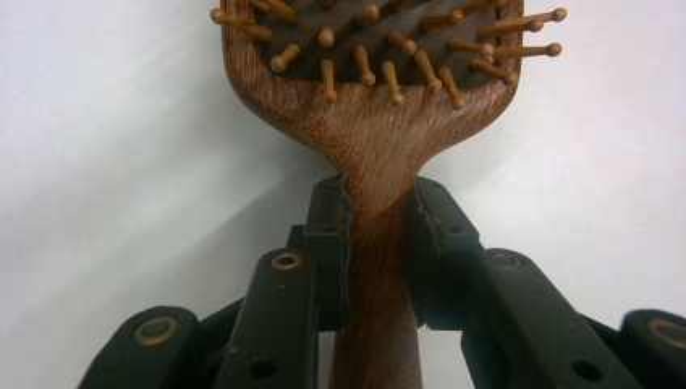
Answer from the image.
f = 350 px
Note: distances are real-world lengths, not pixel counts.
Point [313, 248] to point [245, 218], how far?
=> 62 millimetres
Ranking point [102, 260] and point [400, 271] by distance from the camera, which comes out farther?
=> point [102, 260]
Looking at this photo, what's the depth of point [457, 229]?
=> 75 millimetres
